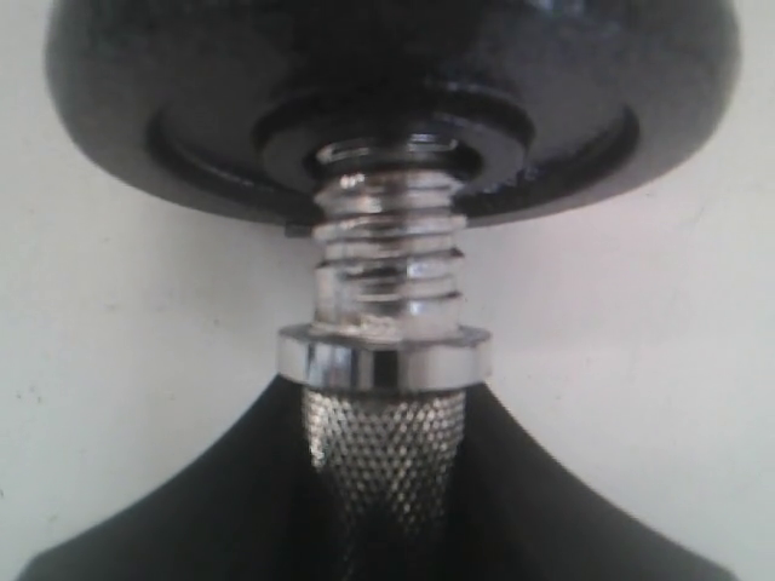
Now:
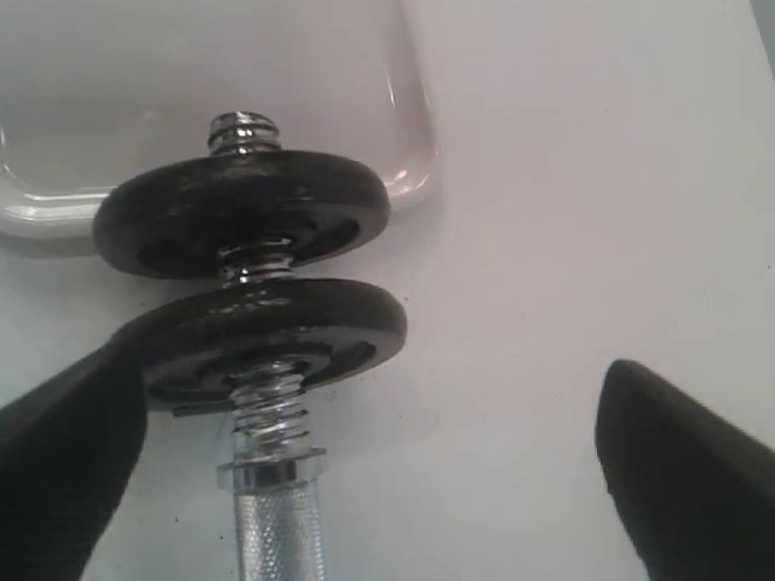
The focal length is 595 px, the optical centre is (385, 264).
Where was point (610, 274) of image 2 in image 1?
out of view
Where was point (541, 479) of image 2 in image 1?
out of view
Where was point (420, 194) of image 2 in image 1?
out of view
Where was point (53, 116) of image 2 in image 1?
out of view
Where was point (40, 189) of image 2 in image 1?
out of view
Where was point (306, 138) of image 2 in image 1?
out of view
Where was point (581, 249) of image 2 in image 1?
out of view
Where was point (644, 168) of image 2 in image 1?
out of view
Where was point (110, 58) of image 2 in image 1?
out of view
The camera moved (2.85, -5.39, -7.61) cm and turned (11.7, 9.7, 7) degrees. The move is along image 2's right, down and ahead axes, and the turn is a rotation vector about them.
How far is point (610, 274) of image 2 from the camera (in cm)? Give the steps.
In image 1: out of view, so can't triangulate
Estimated depth ≈ 32.0 cm
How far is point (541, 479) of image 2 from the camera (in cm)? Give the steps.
In image 1: out of view, so can't triangulate
Estimated depth ≈ 26.8 cm
